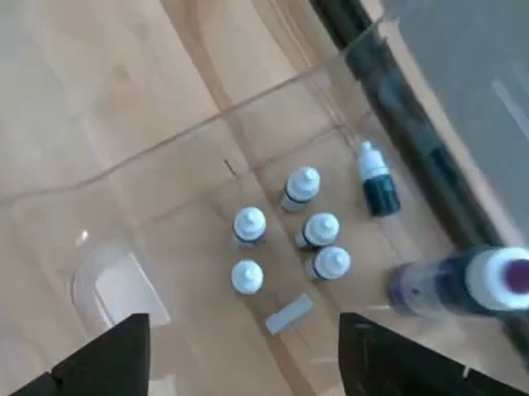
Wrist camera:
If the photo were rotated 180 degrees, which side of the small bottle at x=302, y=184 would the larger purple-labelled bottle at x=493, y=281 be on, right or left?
left

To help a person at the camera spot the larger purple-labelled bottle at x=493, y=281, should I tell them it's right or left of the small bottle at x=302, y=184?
right

